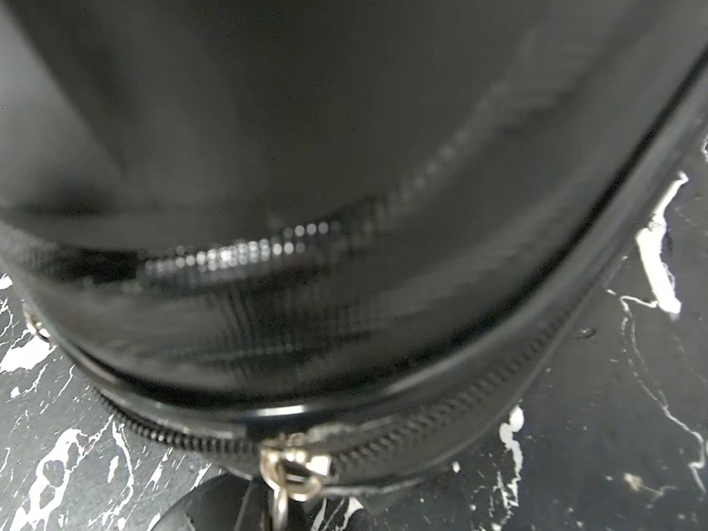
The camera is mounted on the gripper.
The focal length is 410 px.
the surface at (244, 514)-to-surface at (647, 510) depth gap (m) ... 0.084
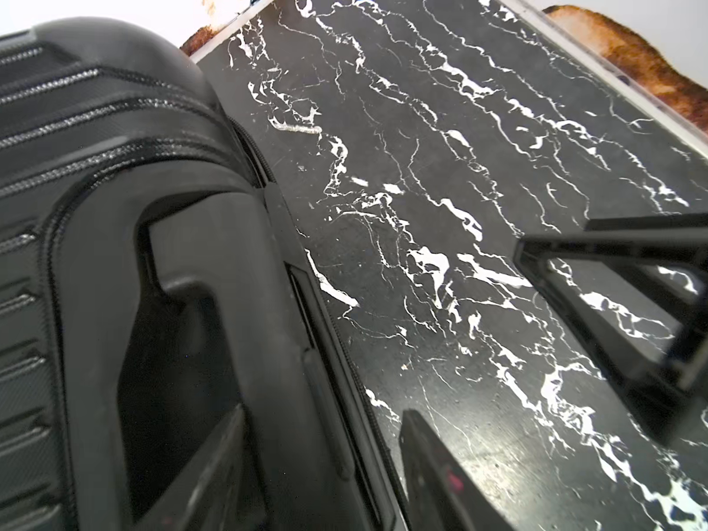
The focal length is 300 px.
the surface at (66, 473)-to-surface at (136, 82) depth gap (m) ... 0.032
